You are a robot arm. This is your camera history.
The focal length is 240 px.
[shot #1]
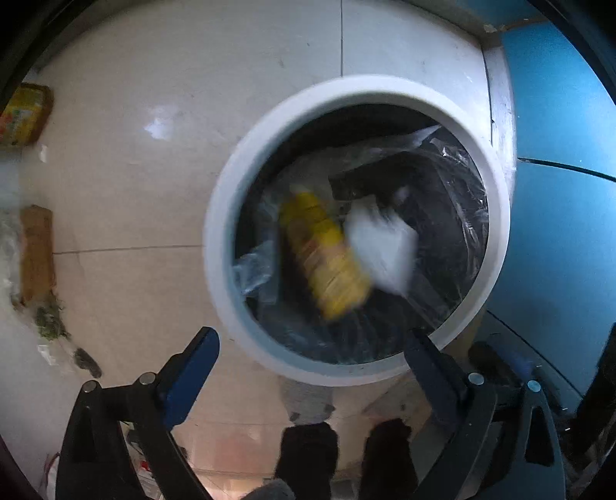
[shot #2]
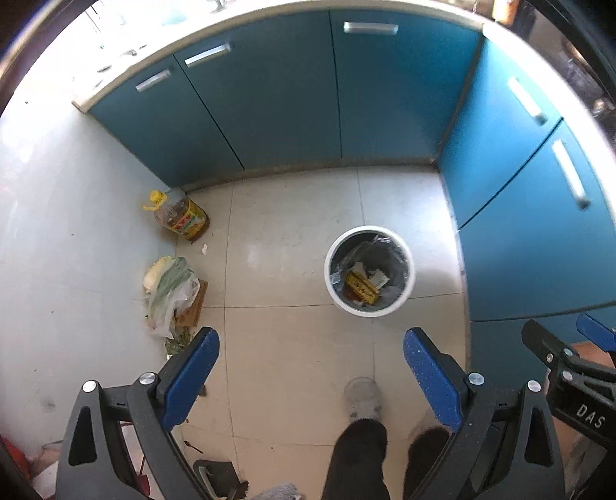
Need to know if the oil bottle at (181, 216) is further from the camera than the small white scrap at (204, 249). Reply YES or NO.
NO
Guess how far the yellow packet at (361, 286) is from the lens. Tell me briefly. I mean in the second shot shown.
Maybe 77.9 cm.
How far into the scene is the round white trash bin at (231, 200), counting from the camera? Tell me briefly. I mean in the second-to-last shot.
The camera is 12.5 cm from the round white trash bin at (231, 200).
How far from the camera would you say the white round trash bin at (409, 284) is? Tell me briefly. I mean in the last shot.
Its depth is about 57.3 cm.
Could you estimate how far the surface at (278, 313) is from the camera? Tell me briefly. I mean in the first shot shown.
18.8 cm.
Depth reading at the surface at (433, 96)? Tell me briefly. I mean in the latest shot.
The surface at (433, 96) sits about 50.3 cm away.
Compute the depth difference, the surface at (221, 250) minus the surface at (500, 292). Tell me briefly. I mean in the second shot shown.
48.9 cm.
